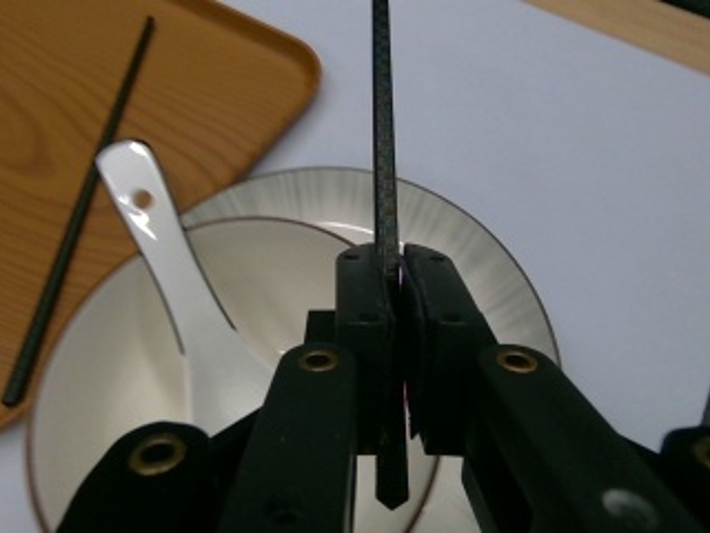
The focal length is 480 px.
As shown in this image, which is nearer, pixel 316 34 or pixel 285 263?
pixel 285 263

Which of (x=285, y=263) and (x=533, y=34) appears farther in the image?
(x=533, y=34)

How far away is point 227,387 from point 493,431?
11.7cm

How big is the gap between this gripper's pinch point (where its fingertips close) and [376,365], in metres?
0.036

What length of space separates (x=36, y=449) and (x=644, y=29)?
16.98 inches

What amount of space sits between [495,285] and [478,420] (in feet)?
0.467

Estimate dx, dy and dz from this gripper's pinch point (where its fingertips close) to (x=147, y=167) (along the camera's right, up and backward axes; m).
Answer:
(-0.072, 0.037, -0.036)

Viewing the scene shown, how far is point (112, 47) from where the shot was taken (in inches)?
11.42

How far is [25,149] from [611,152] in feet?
1.064

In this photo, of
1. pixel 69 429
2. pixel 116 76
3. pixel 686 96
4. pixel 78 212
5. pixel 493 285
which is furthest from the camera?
pixel 686 96

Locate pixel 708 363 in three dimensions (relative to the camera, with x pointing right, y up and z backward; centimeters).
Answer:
(16.4, -4.5, -22.5)

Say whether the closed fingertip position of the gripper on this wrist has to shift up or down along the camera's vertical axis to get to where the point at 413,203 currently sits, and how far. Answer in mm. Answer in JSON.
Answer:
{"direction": "up", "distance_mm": 36}

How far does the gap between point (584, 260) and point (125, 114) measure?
10.22 inches

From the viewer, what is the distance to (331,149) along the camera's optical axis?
0.267 meters

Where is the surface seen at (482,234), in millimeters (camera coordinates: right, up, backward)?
(56, 14, -211)

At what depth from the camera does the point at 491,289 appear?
20.9cm

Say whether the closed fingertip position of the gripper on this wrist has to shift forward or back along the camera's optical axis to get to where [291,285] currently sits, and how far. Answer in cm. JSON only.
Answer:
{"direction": "forward", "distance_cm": 7.0}

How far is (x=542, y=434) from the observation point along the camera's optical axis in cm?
5.7

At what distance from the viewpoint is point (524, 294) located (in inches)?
7.90

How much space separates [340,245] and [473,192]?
0.127 meters

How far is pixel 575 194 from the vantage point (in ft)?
0.864

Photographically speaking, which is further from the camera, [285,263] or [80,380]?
[285,263]

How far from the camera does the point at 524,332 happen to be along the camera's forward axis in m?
0.198

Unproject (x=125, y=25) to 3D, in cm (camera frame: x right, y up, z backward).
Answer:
(-14.4, 15.2, -29.9)

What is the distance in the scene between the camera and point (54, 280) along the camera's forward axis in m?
0.219

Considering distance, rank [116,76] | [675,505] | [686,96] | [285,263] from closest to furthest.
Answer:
[675,505] < [285,263] < [116,76] < [686,96]

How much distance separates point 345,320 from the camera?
7.8cm
